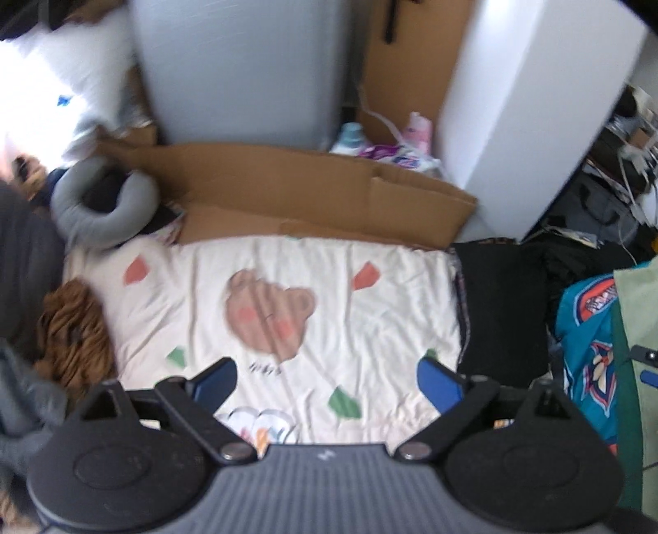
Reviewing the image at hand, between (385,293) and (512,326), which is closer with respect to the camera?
(512,326)

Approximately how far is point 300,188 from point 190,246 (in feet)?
1.010

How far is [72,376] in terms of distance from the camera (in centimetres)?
46.3

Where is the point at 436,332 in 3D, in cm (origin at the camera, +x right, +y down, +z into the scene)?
(24.0, 9.5, 62.8)

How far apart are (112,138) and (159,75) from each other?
21.4cm

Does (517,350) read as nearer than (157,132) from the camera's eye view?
Yes

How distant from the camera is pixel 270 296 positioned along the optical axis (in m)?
0.653

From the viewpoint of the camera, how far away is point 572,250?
22.76 inches

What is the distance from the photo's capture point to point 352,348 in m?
0.607

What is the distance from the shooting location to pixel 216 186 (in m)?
0.749

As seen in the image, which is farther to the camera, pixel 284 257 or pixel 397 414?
pixel 284 257

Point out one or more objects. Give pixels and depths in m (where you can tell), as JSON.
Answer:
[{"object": "folded black garment", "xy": [501, 311], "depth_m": 0.560}, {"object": "teal printed garment", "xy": [588, 349]}, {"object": "brown furry cloth", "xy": [74, 328], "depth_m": 0.497}, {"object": "grey neck pillow", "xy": [103, 205], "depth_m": 0.591}, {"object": "white cabinet", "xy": [534, 107], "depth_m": 0.389}, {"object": "flat cardboard box", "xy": [312, 192], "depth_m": 0.708}]

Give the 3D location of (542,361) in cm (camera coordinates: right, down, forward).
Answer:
(49.5, 16.7, 55.3)

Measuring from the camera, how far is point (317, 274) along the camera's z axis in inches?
27.14

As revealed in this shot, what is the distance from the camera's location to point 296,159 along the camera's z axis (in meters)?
0.632

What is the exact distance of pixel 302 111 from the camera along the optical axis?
1.898 ft

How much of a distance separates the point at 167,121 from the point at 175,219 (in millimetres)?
270

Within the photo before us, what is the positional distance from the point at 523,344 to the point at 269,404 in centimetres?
54.3
